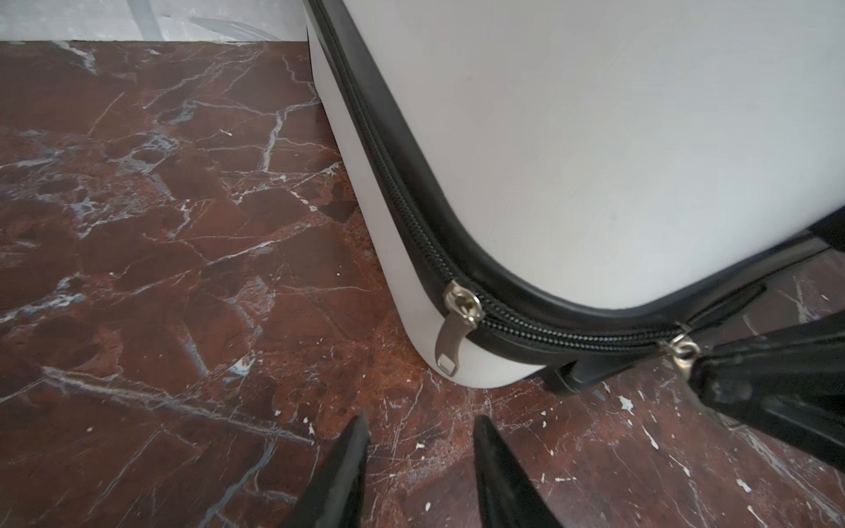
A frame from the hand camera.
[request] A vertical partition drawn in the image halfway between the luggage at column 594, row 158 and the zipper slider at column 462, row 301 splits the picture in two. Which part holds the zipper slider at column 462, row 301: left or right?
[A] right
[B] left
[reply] [B]
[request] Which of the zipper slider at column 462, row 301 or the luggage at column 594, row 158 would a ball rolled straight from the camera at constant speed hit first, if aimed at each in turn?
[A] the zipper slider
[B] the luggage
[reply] [B]
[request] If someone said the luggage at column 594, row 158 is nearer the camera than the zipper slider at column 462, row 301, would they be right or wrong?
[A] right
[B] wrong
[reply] [A]
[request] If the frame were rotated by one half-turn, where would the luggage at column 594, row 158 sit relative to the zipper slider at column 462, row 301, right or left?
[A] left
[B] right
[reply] [A]
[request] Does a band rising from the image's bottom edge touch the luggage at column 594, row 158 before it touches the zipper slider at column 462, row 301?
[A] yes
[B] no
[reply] [B]
